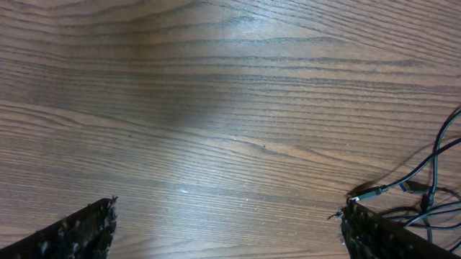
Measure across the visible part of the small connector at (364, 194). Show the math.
Actual span: about 4.3 cm
Opposite edges: (351, 198), (382, 189)
Span in the image = sqrt((382 - 351)^2 + (198 - 189)^2) = 32 px
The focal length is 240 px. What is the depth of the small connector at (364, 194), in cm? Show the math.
Distance = focal length * actual span / span in the image = 240 * 4.3 / 32 = 32.2 cm
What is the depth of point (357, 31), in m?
0.225
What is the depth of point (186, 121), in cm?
24.6
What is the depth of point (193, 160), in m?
0.265
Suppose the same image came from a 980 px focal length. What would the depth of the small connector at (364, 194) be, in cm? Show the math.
Distance = focal length * actual span / span in the image = 980 * 4.3 / 32 = 131.7 cm
